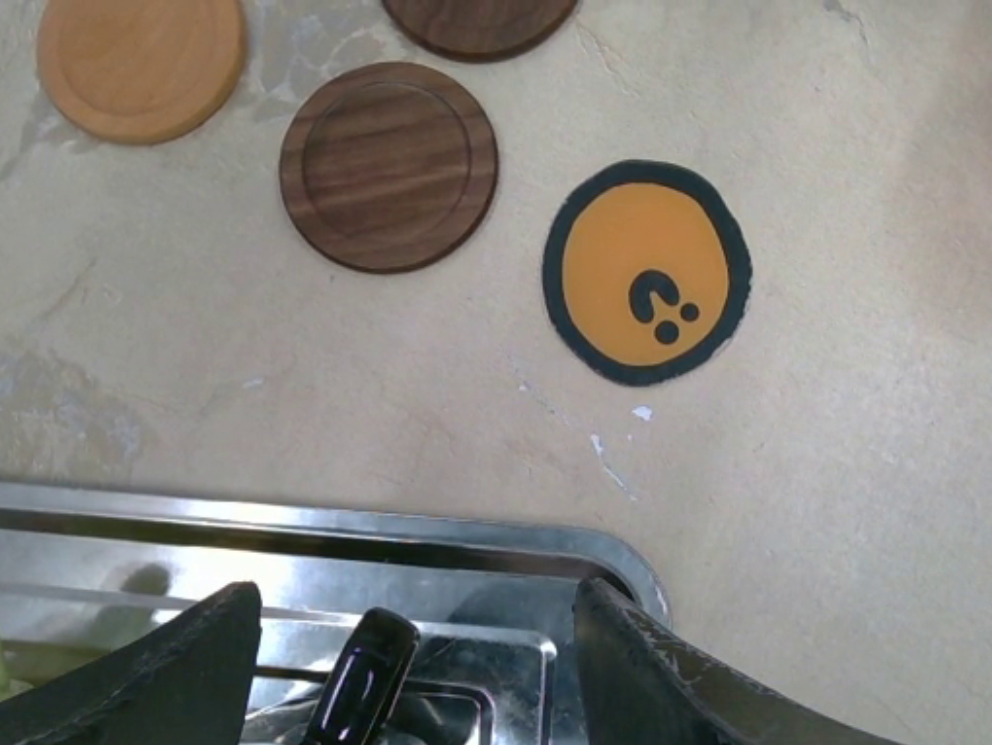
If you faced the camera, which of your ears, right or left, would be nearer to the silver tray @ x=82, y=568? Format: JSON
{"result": "right"}
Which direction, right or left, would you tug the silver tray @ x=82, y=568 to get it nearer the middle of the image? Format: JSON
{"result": "right"}
